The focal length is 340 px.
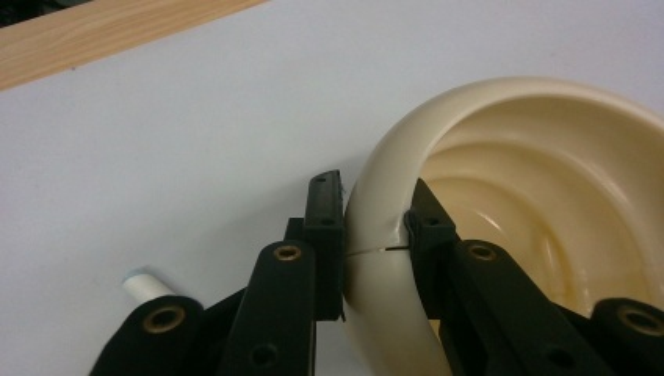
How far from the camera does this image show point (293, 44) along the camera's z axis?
0.237 m

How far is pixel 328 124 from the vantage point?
8.20 inches

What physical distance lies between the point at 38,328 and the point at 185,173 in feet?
0.331

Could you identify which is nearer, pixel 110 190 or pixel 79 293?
pixel 79 293

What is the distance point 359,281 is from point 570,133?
7.1cm

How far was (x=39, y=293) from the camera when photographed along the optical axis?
169mm

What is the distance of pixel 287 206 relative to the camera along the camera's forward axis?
186mm

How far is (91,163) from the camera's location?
0.200 m

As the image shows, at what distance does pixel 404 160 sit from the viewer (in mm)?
72

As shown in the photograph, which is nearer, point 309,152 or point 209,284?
point 209,284

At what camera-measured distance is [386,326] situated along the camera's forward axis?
2.70 inches

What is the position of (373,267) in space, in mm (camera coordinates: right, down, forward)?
(9, 16, 70)

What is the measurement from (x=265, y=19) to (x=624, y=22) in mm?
258

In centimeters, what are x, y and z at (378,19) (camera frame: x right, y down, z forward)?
(3.3, -12.3, 24.6)

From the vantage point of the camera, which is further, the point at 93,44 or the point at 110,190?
the point at 93,44

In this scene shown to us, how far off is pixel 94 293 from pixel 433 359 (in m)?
0.174

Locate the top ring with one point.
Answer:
(376, 259)

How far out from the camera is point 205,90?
221mm
